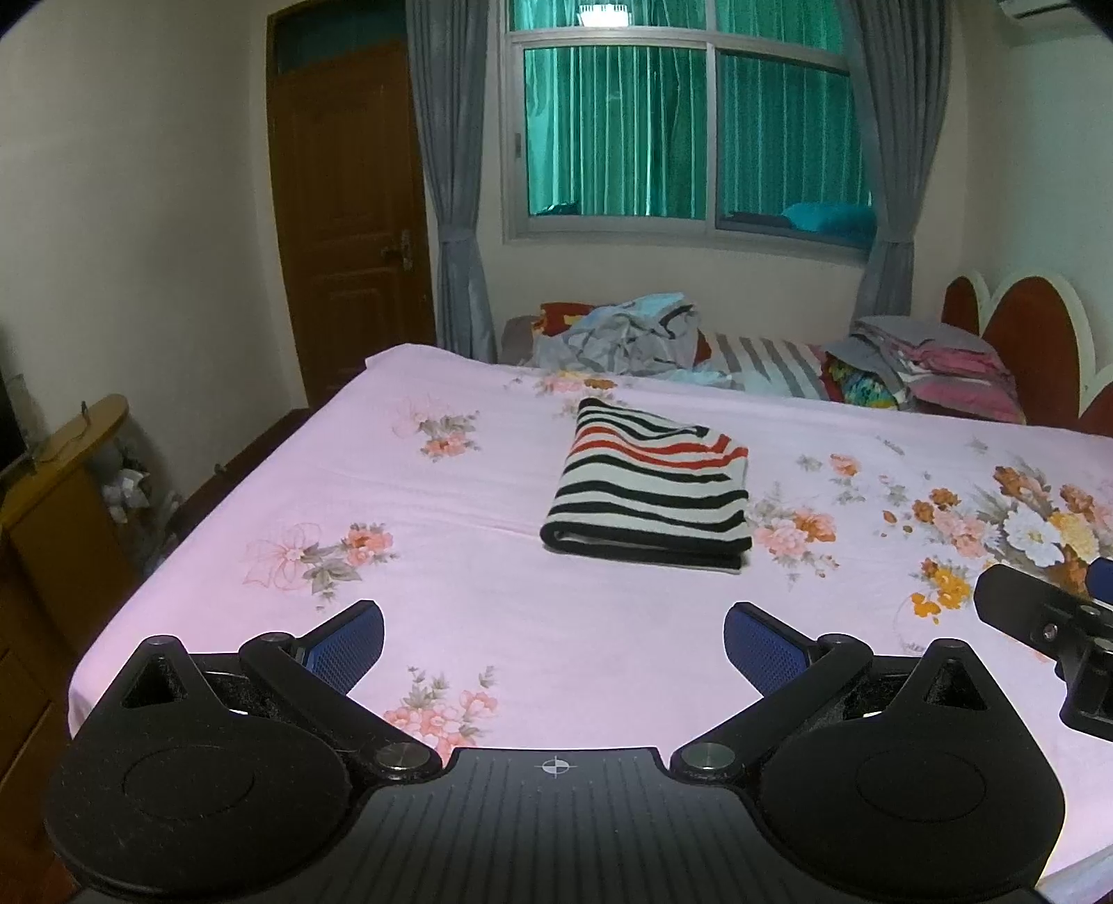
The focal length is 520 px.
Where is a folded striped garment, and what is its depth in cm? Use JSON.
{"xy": [651, 487], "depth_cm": 61.6}
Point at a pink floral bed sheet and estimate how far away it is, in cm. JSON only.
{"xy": [487, 571], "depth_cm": 55.1}
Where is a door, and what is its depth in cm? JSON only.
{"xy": [348, 223], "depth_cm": 199.2}
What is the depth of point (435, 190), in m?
1.80
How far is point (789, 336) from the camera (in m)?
2.05
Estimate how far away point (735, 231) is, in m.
1.90
